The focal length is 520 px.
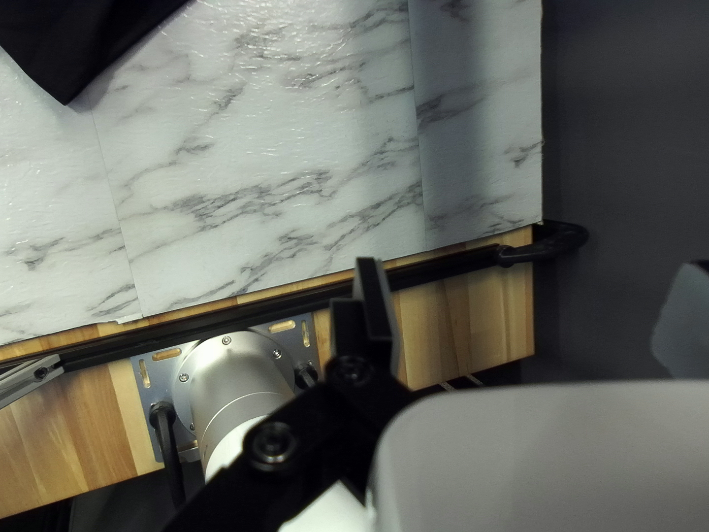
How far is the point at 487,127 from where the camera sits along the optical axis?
1.883 ft

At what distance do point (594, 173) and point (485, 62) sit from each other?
7.22 inches

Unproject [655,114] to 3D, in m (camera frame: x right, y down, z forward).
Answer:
(0.292, -0.149, 0.538)

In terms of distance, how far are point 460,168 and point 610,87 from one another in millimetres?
173

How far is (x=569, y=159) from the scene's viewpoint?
64.0 cm

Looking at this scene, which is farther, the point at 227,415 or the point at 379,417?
the point at 227,415

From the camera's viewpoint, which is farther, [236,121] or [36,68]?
[236,121]

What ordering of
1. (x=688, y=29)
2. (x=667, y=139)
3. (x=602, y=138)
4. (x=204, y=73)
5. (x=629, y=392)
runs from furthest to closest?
(x=602, y=138), (x=667, y=139), (x=688, y=29), (x=204, y=73), (x=629, y=392)

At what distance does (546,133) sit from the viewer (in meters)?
0.653

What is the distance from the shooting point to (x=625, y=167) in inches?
22.95

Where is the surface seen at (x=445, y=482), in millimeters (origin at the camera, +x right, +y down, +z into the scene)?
(12, 28, 69)

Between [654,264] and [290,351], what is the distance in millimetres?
399

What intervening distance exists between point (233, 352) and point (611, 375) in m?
0.490

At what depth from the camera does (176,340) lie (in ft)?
1.597

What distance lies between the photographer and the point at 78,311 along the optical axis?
452 millimetres

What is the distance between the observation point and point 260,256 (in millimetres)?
508

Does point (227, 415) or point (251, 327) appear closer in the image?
point (227, 415)

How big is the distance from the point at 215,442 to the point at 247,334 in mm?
141

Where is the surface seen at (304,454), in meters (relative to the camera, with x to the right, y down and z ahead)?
(-0.009, 0.034, 0.093)

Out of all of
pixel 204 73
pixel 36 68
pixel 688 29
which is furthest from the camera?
pixel 688 29

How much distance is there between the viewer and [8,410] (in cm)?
45.3

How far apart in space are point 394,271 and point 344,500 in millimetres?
315

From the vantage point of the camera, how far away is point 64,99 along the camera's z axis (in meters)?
0.403
